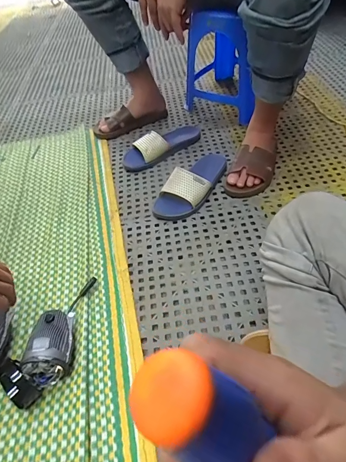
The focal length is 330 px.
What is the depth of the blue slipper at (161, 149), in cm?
99.5
